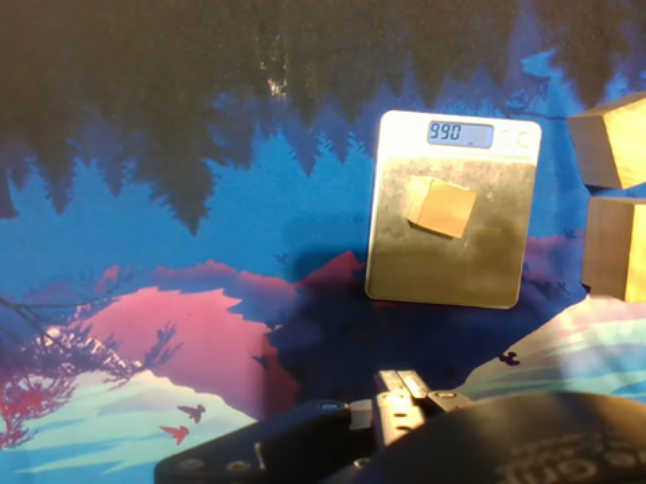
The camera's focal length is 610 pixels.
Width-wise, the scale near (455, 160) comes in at 4.1 inches.
